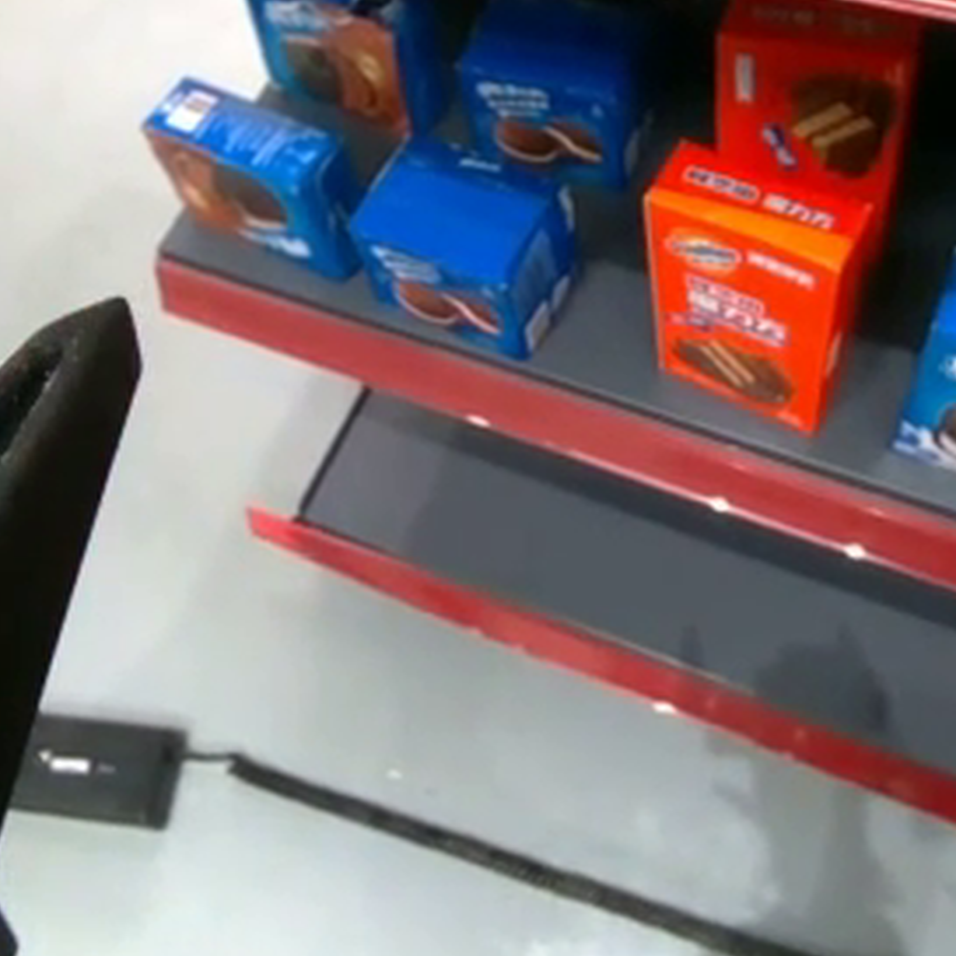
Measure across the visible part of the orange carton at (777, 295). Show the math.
Physical size ≈ 10.6 cm
Opposite edges: (650, 256), (851, 318)
Size in pixels = √((851 - 650)² + (318 - 256)²) = 210 px
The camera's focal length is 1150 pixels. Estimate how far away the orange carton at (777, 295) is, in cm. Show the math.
Depth = focal length · physical size / size in pixels = 1150 · 10.6 / 210 = 58.0 cm
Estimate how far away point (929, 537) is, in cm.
65.5
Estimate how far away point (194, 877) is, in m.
1.120
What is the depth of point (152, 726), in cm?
118.5
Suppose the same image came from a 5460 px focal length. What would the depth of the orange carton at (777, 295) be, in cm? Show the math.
Depth = focal length · physical size / size in pixels = 5460 · 10.6 / 210 = 275.6 cm
